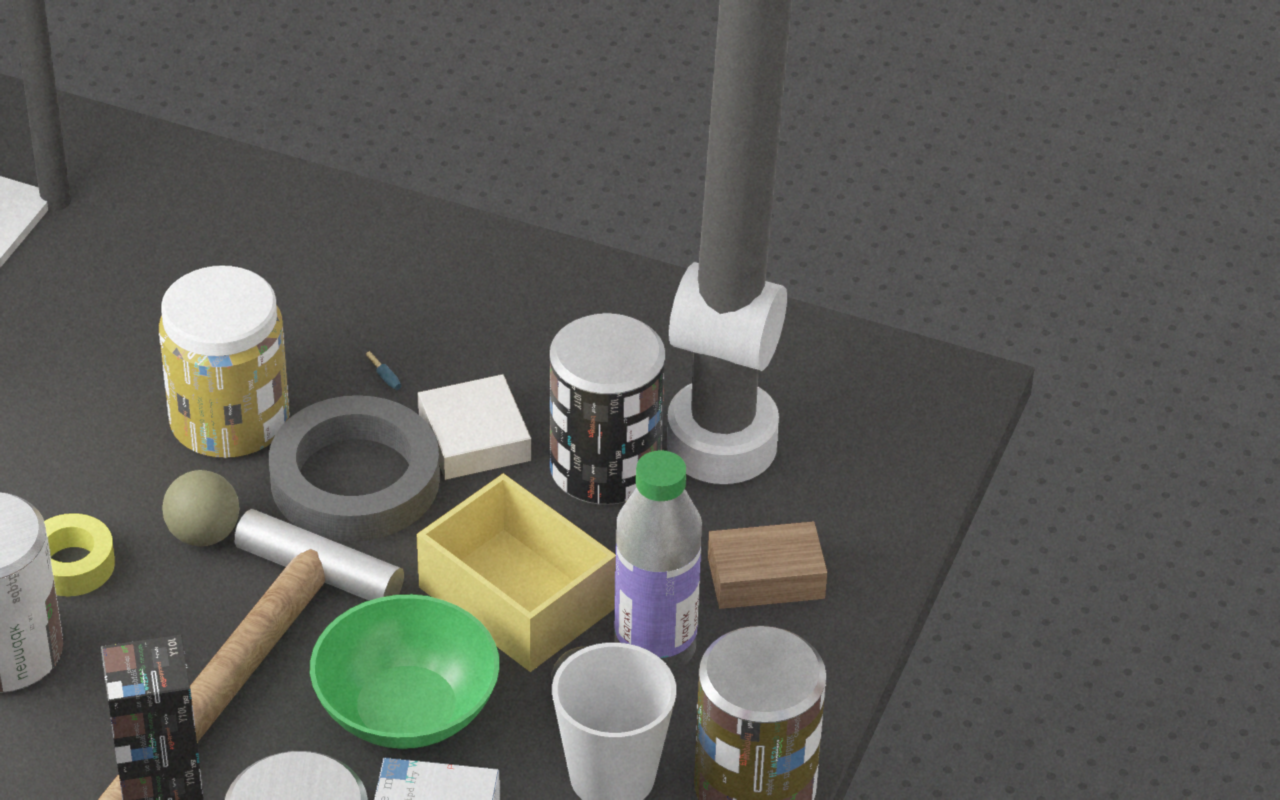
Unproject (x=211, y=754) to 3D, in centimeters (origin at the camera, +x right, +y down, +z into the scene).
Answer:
(-26.1, 21.6, 202.8)

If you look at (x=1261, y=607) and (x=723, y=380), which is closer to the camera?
(x=723, y=380)

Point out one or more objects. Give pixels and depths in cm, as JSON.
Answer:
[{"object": "jar", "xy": [223, 361], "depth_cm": 214.5}, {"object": "hammer", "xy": [279, 606], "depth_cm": 208.3}]

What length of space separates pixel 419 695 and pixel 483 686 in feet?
0.148

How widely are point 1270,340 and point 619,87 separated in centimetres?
74.2

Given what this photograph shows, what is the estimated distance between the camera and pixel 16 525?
2011 millimetres

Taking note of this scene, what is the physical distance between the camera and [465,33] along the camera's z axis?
3.577 meters

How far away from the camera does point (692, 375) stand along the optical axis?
218.0cm

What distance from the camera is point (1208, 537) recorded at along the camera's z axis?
306.2 cm

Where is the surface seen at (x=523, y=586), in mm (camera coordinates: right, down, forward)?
(-75, 119, 2128)

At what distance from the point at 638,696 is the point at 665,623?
61 mm

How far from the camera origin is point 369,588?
6.899 feet

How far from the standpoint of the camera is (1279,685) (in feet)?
9.628

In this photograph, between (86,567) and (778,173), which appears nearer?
(86,567)

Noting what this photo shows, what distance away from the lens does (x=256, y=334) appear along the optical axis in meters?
2.144

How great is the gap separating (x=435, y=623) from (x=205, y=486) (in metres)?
0.179

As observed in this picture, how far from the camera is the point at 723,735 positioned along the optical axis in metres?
1.937

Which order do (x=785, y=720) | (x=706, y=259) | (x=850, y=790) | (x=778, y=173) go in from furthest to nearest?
(x=778, y=173) → (x=850, y=790) → (x=706, y=259) → (x=785, y=720)
